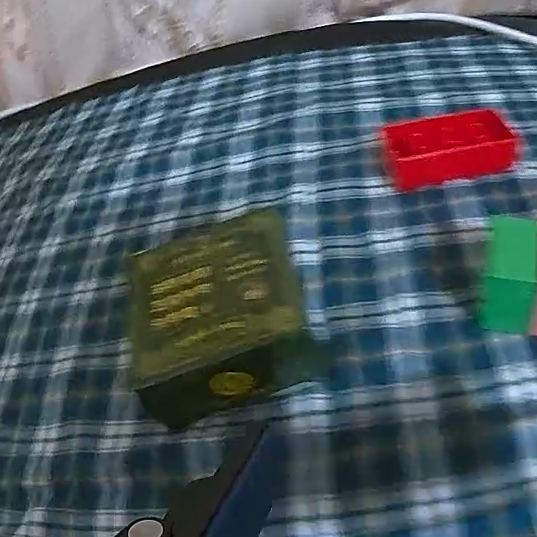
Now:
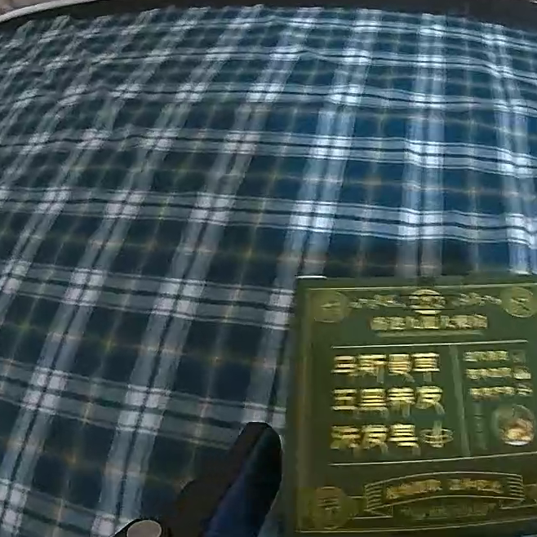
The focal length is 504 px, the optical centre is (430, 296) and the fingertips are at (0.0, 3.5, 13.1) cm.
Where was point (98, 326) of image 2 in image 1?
[37, 322]
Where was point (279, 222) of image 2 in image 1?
[143, 231]
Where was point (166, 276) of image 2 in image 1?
[76, 281]
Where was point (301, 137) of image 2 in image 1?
[159, 175]
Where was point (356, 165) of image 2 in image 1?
[194, 183]
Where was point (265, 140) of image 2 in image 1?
[136, 183]
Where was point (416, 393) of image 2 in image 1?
[196, 290]
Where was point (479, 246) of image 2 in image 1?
[266, 210]
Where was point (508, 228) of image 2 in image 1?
[290, 194]
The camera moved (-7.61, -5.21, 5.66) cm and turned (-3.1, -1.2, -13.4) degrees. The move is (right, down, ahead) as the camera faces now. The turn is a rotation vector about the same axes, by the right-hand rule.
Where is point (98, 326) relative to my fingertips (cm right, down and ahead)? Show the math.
In image 1: (37, 322)
Lens distortion: too large to triangulate
Depth ≈ 13.7 cm
Right of the camera ≈ -10.7 cm
Down from the camera ≈ 1.0 cm
Offset = (right, down, depth) - fingertips = (-10.7, 1.0, 13.7) - (0.0, 3.5, 13.1) = (-10.7, -2.5, 0.6) cm
Between the fingers? no
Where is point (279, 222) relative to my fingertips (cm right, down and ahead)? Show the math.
In image 1: (143, 231)
Lens distortion: too large to triangulate
Depth ≈ 17.0 cm
Right of the camera ≈ -5.3 cm
Down from the camera ≈ -2.6 cm
Offset = (right, down, depth) - fingertips = (-5.3, -2.6, 17.0) - (0.0, 3.5, 13.1) = (-5.3, -6.1, 3.9) cm
Between the fingers? no
